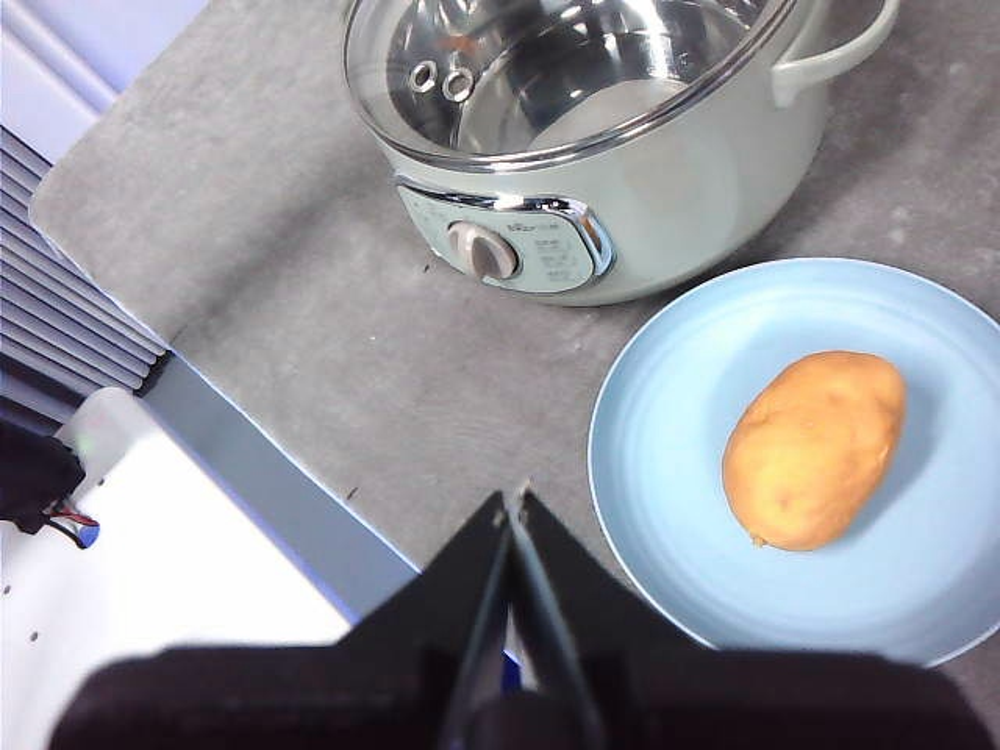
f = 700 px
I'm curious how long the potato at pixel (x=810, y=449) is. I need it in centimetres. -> 9.2 centimetres
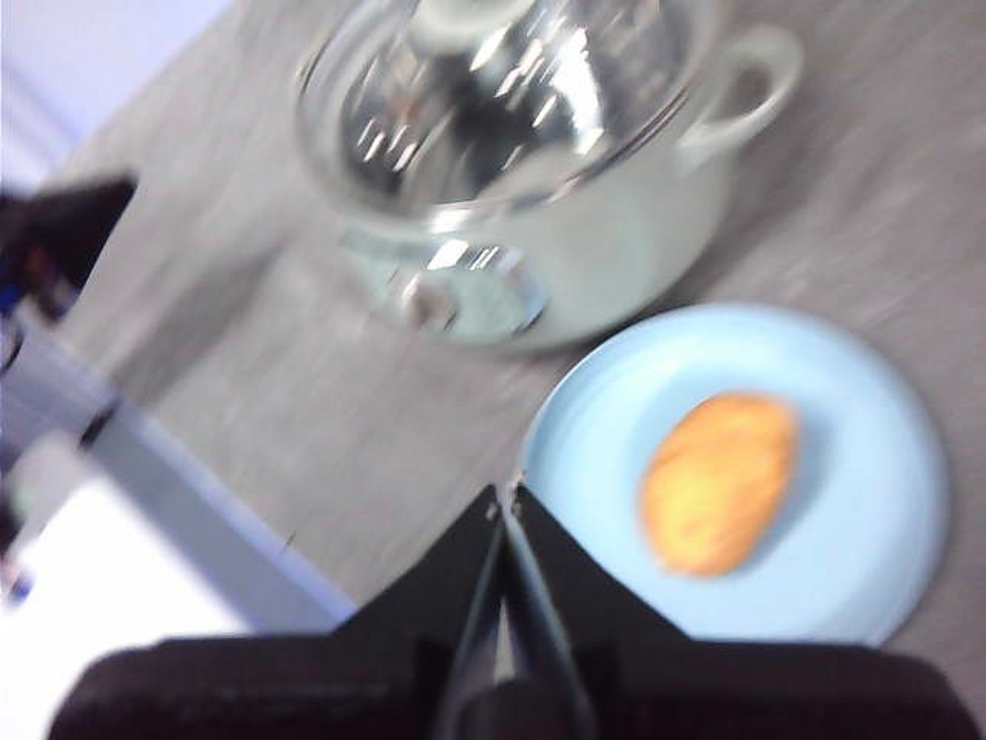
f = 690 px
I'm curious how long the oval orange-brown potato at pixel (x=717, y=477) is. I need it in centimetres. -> 9.0 centimetres
